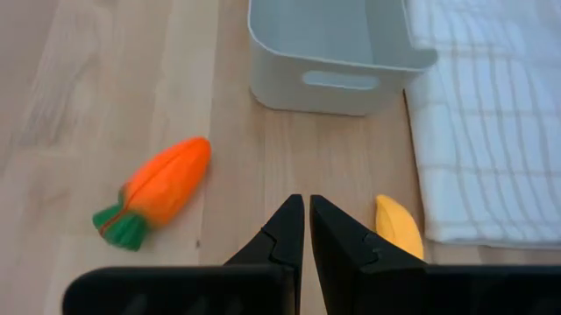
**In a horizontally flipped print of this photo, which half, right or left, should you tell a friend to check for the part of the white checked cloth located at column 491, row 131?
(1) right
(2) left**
2

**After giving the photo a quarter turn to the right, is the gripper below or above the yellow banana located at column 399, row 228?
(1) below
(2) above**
2

